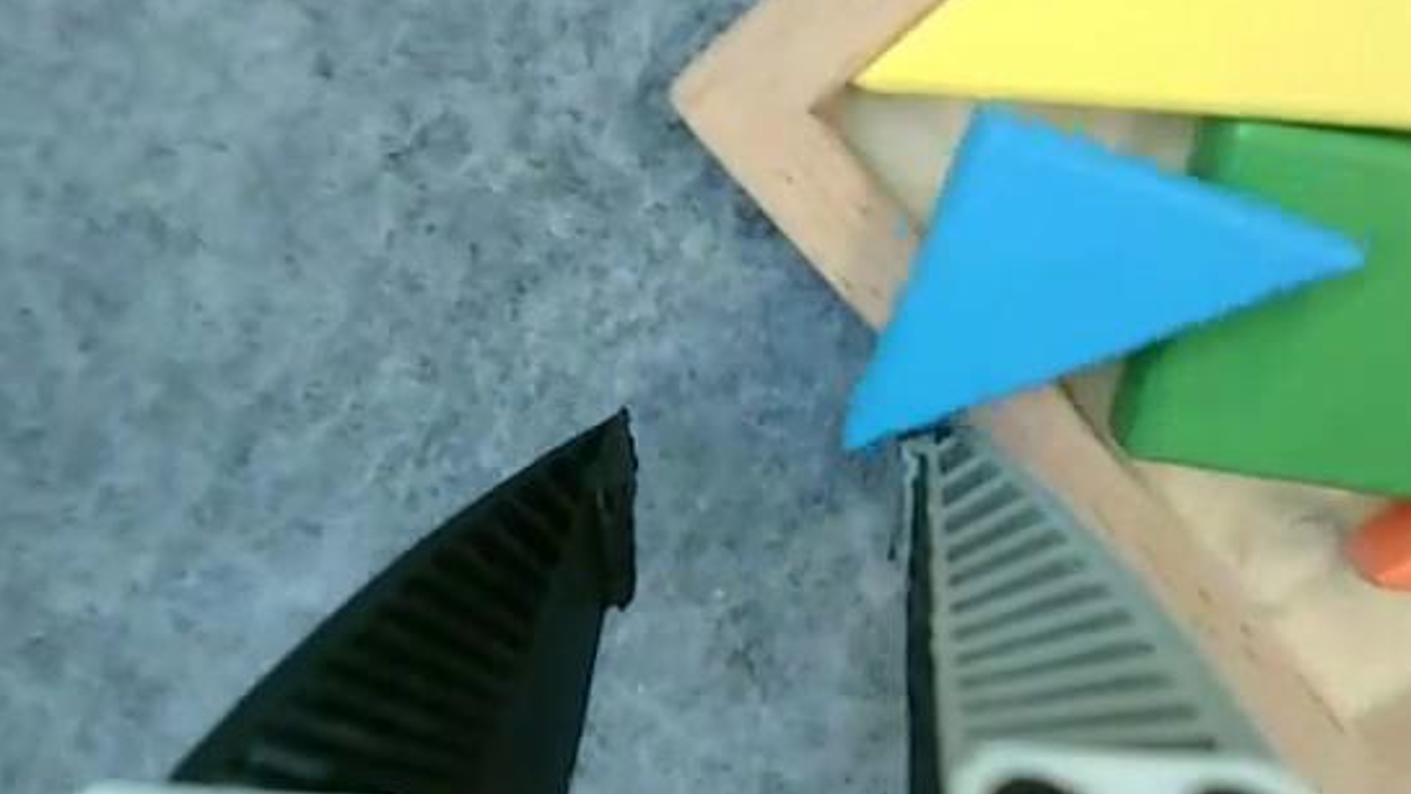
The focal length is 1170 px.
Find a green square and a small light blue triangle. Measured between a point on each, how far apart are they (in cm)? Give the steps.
Green square: pixel (1365, 361), depth ~ 11.2 cm
Small light blue triangle: pixel (1059, 271), depth ~ 10.2 cm
Offset in the image plane ~ 3.3 cm
Depth offset = 11.2 - 10.2 = 1.0 cm
Distance = sqrt(offset in the image plane**2 + depth offset**2) = sqrt(3.3**2 + 1.0**2) = 3.4 cm
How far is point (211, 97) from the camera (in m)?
0.118
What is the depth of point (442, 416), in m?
0.131
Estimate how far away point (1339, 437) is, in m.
0.115
